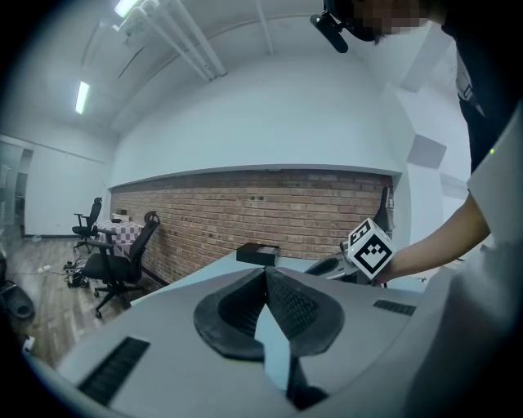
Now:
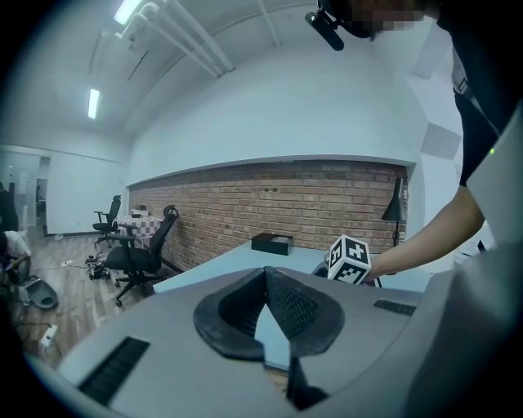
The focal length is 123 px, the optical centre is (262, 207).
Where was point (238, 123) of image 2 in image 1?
[225, 128]
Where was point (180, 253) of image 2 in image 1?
[161, 262]
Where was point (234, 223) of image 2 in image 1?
[218, 232]
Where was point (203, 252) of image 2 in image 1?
[186, 262]
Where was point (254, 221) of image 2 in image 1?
[239, 230]
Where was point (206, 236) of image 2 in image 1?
[188, 245]
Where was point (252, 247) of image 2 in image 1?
[237, 258]
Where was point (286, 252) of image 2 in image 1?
[273, 263]
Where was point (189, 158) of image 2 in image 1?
[174, 162]
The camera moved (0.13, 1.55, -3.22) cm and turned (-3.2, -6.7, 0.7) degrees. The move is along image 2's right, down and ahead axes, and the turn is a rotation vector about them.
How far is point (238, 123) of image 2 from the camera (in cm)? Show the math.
Same point in image 1: (225, 128)
Lens distortion: too large to triangulate
Depth by eye ≈ 99.2 cm
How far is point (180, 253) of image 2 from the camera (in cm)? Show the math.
Same point in image 1: (161, 262)
Lens distortion: too large to triangulate
Depth by eye ≈ 148.6 cm
